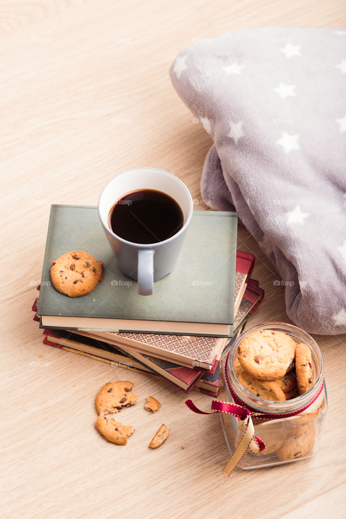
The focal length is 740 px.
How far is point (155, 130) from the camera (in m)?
0.905
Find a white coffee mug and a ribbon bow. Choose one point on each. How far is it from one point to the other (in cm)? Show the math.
White coffee mug: at (145, 254), depth ≈ 68.2 cm
Ribbon bow: at (246, 436), depth ≈ 69.9 cm
Difference across the image ≈ 19.8 cm
Depth difference = 69.9 - 68.2 = 1.7 cm
Distance = √(difference across the image² + depth difference²) = √(19.8² + 1.7²) = 19.9 cm
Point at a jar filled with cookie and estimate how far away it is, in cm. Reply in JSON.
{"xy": [271, 396], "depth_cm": 69.3}
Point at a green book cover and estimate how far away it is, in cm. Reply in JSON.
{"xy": [171, 292], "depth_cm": 75.4}
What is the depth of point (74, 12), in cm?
96.8
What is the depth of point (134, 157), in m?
0.889
